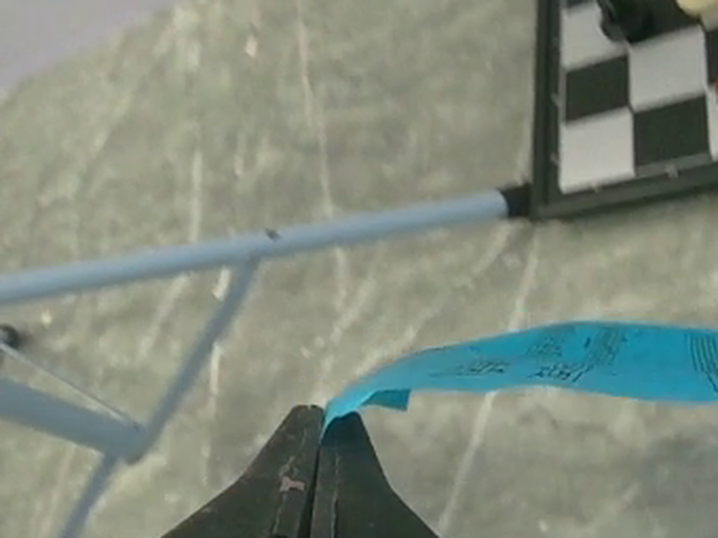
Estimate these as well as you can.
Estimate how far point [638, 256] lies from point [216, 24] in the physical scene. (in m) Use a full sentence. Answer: The real-world distance between point [216, 24] and point [638, 256] is approximately 0.416 m.
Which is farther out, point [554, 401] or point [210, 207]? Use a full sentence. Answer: Between point [554, 401] and point [210, 207], the one lying at greater depth is point [210, 207].
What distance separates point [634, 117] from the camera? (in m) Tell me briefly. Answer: The distance from the camera to point [634, 117] is 0.440 m.
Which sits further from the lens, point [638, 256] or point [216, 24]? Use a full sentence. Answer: When point [216, 24] and point [638, 256] are compared by camera distance, the farther is point [216, 24].
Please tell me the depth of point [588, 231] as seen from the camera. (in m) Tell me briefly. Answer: The depth at point [588, 231] is 0.453 m.
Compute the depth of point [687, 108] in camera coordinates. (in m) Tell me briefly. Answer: Point [687, 108] lies at roughly 0.425 m from the camera.
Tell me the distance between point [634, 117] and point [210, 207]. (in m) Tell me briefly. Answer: Between point [634, 117] and point [210, 207], the distance is 0.302 m.
